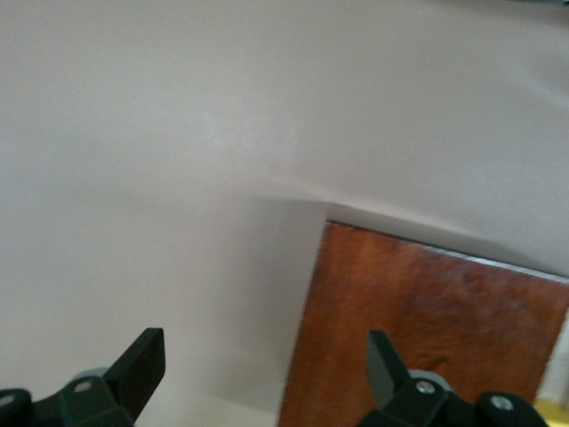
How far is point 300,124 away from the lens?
1.848 feet

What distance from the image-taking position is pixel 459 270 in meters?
0.353

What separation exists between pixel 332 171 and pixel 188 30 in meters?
0.333

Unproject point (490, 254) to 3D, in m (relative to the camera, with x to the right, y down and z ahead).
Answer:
(0.327, 0.060, 0.550)

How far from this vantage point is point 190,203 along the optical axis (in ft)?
1.989

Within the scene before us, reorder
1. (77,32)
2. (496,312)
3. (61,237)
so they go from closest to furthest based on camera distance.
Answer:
(496,312), (77,32), (61,237)

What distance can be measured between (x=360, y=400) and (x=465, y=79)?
477 mm

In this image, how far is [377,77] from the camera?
53.8 cm

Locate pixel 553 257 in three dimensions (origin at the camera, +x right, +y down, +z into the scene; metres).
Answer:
(0.420, 0.063, 0.538)

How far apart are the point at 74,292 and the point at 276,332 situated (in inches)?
15.72

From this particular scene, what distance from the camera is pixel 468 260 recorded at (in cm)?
35.1

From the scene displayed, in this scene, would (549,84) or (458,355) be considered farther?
(549,84)

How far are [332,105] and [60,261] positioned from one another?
1.912 ft

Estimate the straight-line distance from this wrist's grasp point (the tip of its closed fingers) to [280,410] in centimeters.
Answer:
28.9

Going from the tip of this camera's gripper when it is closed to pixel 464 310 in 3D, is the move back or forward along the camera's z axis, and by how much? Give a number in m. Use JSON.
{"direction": "forward", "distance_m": 0.193}

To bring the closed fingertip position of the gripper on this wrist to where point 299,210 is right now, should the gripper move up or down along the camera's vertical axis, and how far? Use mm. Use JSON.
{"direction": "up", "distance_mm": 74}

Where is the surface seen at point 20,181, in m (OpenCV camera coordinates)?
(-0.506, -0.067, 0.646)

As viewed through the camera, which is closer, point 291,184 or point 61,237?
point 291,184

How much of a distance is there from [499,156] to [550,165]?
76 millimetres

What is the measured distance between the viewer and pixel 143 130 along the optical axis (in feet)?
1.971

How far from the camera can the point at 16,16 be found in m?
0.605

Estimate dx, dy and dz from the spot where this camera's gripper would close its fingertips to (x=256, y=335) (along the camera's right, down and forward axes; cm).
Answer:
(-4.5, 15.1, 45.7)

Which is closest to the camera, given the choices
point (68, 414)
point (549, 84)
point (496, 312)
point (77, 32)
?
point (68, 414)

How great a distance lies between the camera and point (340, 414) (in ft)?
1.279

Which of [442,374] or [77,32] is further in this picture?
[77,32]

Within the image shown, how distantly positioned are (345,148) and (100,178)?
440 mm

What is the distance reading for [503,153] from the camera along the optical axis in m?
0.527
